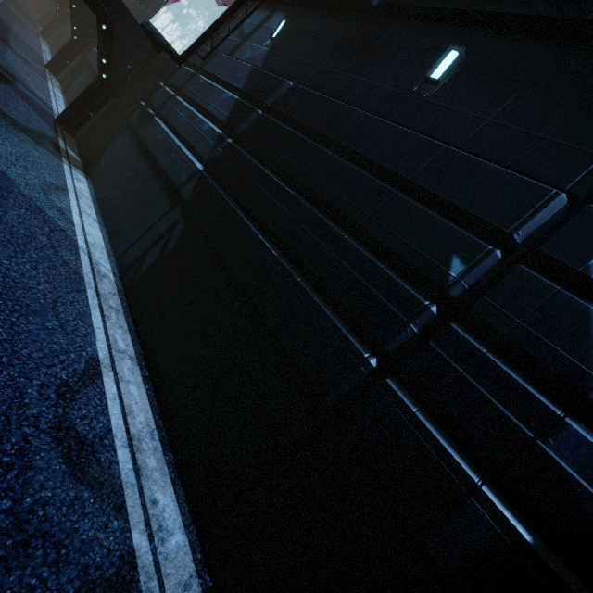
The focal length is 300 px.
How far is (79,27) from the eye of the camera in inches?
719

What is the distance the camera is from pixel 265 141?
6.14 m

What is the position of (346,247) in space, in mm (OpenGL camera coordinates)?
(715, 688, -4195)

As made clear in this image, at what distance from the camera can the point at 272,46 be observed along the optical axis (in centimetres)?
825

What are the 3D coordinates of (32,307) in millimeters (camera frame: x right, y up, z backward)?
(-3719, -150, -4184)

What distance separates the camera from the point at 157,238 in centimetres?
677

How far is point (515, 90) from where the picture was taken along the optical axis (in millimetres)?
4328

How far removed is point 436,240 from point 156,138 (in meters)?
8.49

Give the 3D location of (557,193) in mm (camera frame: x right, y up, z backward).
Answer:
(2904, 1150, -3301)

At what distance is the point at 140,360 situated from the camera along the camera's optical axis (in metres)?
5.24

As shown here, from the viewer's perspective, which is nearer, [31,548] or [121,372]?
[31,548]

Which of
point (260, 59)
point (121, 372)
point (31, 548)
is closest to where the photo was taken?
point (31, 548)

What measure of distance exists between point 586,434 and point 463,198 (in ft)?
8.92

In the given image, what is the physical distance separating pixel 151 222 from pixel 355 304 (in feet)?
18.8

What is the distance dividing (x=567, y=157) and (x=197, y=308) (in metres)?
5.66

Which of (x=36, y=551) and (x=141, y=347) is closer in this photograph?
(x=36, y=551)

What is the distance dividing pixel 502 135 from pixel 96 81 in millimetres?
14342

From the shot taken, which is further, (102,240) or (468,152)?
(102,240)

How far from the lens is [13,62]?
43.0ft

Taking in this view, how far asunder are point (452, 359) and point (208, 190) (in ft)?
18.2

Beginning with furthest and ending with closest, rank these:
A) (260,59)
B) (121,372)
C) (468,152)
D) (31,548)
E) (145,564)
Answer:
(260,59)
(121,372)
(468,152)
(145,564)
(31,548)

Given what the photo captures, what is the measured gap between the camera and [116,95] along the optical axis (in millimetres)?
11914

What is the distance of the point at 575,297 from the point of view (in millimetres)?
2857
